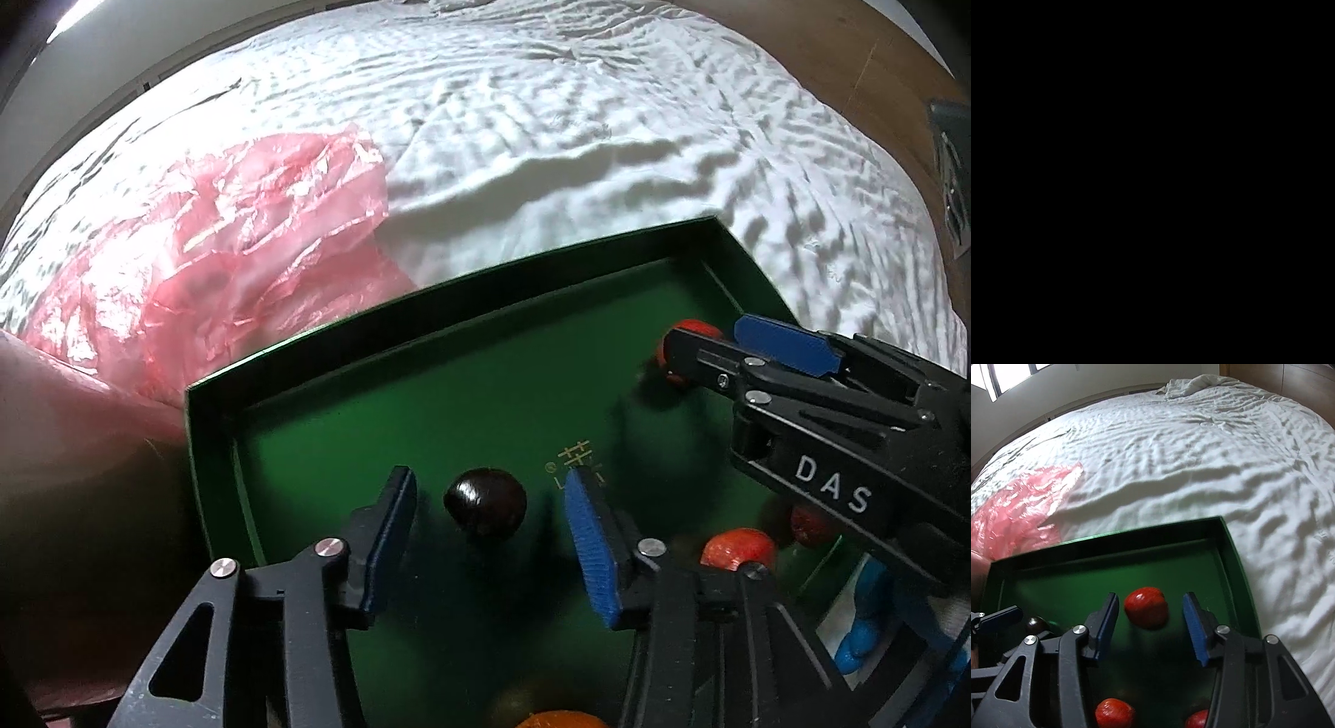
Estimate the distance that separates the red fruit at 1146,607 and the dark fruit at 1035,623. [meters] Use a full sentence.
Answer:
Between the red fruit at 1146,607 and the dark fruit at 1035,623, the distance is 0.112m.
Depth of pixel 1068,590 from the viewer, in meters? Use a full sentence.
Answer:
The depth of pixel 1068,590 is 0.161m.
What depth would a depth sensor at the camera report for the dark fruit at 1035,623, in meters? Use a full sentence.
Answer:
The distance from the camera to the dark fruit at 1035,623 is 0.125m.
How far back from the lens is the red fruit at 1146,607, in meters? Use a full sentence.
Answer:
The distance from the camera to the red fruit at 1146,607 is 0.117m.
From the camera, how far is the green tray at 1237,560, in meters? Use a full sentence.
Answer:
The green tray at 1237,560 sits 0.126m from the camera.
